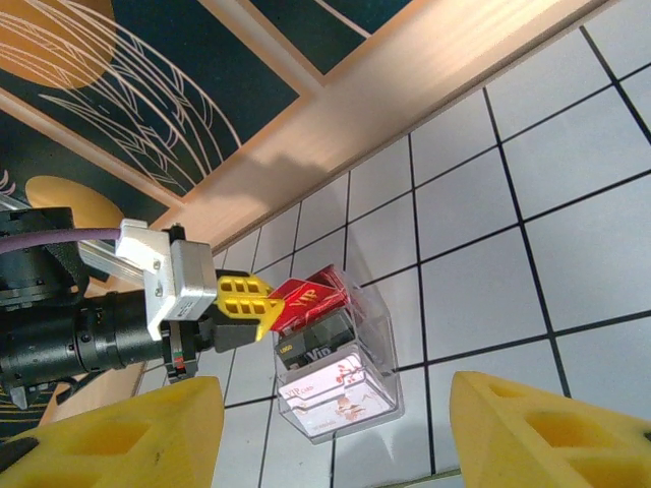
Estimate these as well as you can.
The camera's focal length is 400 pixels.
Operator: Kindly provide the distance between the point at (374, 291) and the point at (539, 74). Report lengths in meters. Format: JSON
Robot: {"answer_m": 0.272}
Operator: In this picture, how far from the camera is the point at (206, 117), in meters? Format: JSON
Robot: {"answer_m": 0.566}
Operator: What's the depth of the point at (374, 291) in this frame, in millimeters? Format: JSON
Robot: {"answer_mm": 417}
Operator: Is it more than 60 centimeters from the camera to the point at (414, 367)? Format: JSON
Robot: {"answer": false}
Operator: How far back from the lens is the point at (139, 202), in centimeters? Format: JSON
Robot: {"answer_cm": 72.9}
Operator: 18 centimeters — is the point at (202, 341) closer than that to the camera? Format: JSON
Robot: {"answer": false}
